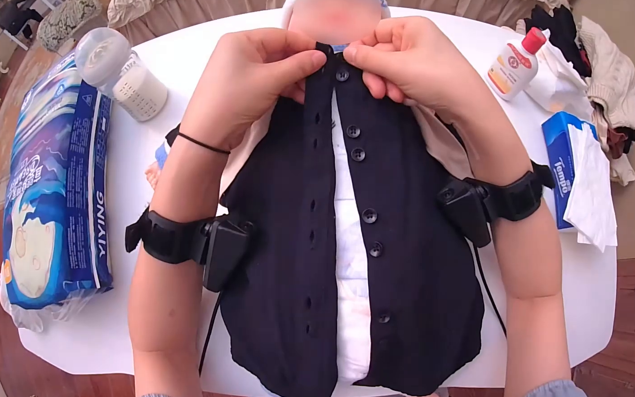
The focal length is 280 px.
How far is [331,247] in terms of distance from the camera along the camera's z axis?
183mm

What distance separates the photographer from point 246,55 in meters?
0.168

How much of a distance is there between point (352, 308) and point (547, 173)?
0.183 m

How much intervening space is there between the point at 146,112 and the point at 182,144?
0.231m

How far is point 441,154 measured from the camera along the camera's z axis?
9.64 inches

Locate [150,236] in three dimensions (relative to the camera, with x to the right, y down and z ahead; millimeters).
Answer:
(-122, 25, 173)

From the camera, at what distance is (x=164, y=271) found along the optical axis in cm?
18.5

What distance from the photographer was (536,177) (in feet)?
0.530

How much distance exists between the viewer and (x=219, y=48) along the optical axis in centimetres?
16.7

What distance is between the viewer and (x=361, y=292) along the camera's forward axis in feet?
0.584

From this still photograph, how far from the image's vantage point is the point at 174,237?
177 millimetres

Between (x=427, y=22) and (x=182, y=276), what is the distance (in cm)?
27.4

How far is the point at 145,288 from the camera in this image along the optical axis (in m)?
0.181

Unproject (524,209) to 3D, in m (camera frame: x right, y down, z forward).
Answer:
(0.165, 0.004, 0.174)

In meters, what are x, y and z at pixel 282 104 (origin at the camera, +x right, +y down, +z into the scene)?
(-0.031, -0.083, 0.232)
